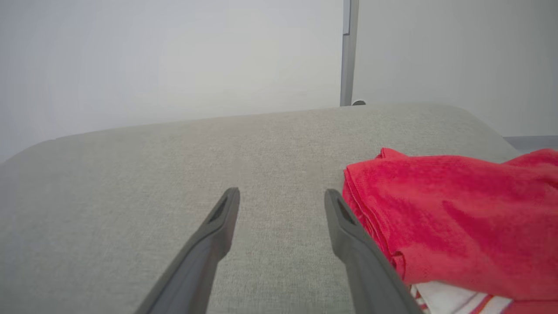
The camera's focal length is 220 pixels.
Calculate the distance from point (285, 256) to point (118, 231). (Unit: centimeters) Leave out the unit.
20.1
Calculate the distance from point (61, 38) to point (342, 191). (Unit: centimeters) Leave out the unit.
85.2
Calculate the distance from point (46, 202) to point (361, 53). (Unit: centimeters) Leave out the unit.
76.5
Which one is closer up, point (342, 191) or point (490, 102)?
point (342, 191)
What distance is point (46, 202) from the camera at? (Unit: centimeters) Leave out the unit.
31.1
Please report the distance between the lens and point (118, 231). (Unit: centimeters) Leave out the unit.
25.0
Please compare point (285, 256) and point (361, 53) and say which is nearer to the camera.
point (285, 256)
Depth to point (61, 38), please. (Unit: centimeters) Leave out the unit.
57.4
